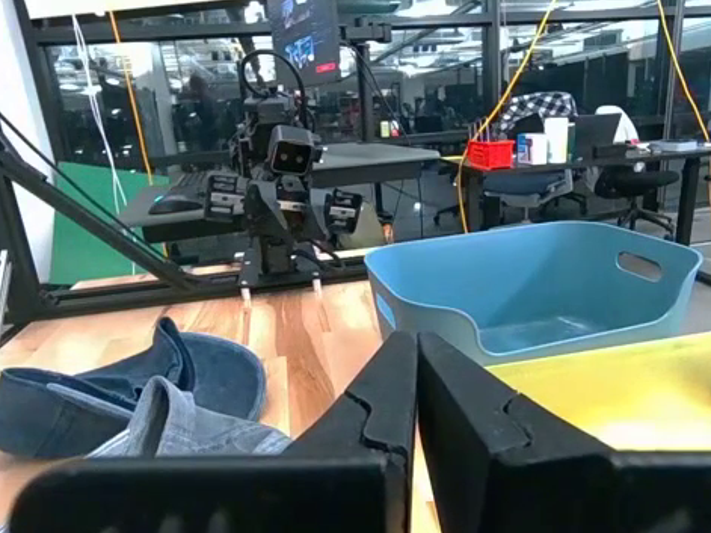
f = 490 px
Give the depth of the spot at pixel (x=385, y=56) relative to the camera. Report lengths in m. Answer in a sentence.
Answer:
From the viewpoint of this photo, the spot at pixel (x=385, y=56) is 3.41 metres away.
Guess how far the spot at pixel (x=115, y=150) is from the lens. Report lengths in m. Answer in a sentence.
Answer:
The z-distance from the camera to the spot at pixel (x=115, y=150) is 3.44 metres.
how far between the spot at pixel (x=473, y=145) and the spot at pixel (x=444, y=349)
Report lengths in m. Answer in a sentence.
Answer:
A string stretched from the spot at pixel (x=473, y=145) to the spot at pixel (x=444, y=349) would measure 2.50 metres.
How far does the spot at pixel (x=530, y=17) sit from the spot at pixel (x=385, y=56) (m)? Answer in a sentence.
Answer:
The segment joining the spot at pixel (x=385, y=56) and the spot at pixel (x=530, y=17) has a length of 1.07 metres.
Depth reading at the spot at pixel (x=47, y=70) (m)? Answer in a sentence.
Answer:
The estimated depth of the spot at pixel (x=47, y=70) from the camera is 3.27 metres.
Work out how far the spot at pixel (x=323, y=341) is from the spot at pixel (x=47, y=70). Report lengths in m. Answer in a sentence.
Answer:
The vector from the spot at pixel (x=323, y=341) to the spot at pixel (x=47, y=70) has a length of 3.62 metres.
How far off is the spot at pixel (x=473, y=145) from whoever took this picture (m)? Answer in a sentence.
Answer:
The spot at pixel (x=473, y=145) has a depth from the camera of 2.45 metres.
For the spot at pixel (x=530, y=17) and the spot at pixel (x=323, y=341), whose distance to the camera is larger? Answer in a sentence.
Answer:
Checking the spot at pixel (x=530, y=17) against the spot at pixel (x=323, y=341), the farther from the camera turns out to be the spot at pixel (x=530, y=17).
